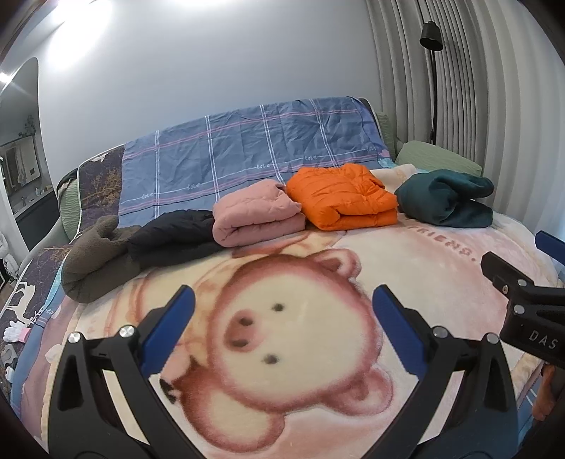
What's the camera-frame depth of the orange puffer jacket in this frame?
47 centimeters
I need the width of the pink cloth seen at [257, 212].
19 centimeters
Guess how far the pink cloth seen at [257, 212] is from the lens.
47 centimeters
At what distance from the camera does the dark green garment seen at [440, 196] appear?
39 centimeters
